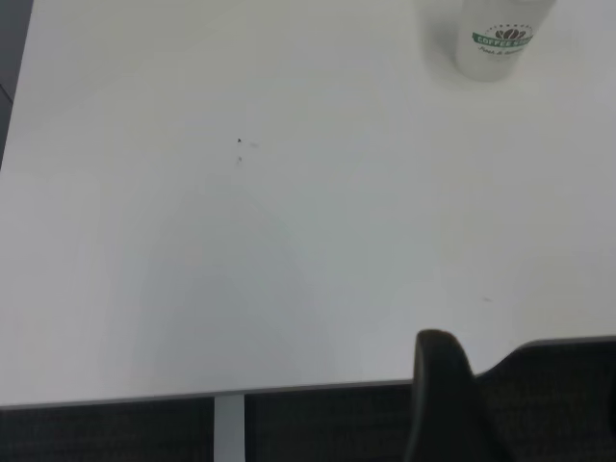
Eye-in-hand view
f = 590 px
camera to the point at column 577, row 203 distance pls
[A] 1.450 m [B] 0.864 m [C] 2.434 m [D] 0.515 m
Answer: D
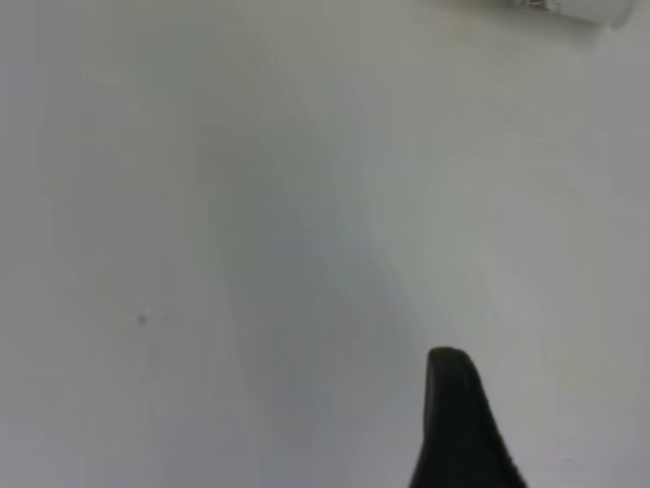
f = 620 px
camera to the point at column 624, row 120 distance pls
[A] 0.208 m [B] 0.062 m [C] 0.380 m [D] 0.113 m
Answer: C
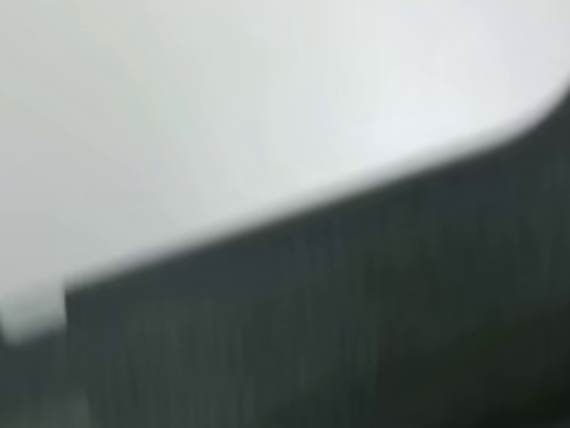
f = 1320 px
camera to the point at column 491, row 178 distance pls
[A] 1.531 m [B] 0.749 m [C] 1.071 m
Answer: C
